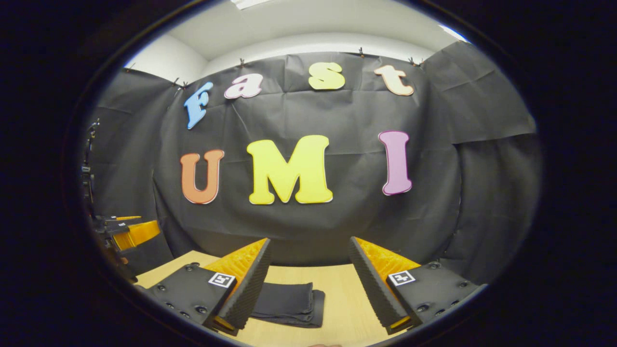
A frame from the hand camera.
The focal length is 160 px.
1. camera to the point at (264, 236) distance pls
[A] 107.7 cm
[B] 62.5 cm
B
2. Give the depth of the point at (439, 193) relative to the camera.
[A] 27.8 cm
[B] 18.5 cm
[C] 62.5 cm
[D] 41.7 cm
C
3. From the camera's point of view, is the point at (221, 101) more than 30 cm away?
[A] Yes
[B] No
A
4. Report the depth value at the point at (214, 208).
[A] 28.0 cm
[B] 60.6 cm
B
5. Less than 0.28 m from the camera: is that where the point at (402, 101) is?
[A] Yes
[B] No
B
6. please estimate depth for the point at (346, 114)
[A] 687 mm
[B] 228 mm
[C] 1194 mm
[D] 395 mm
A
